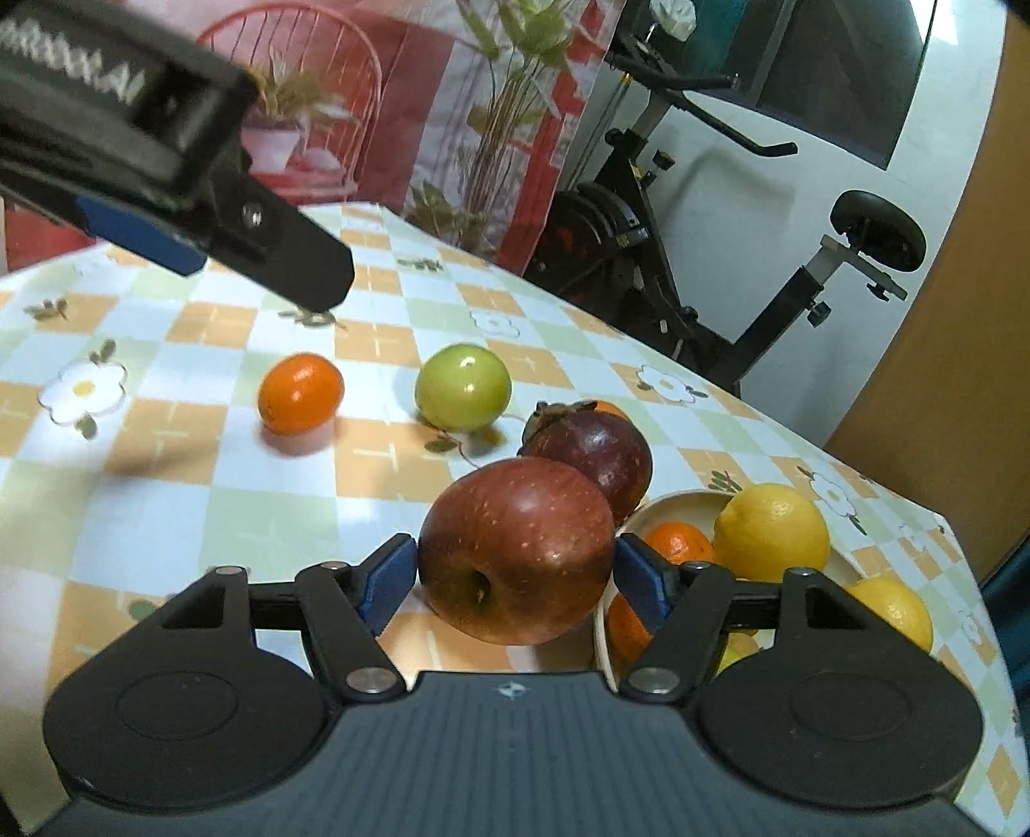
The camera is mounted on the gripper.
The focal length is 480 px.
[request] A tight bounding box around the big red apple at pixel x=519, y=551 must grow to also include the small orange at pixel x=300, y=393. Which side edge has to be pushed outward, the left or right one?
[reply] Left.
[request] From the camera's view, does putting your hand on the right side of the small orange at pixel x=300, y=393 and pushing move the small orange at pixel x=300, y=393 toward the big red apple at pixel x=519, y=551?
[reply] No.
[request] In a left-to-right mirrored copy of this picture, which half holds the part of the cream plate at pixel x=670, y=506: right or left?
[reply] Left.
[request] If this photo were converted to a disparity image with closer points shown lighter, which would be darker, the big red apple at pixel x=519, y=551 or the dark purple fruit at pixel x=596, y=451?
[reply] The dark purple fruit.
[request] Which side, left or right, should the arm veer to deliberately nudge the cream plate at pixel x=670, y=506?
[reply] Right.
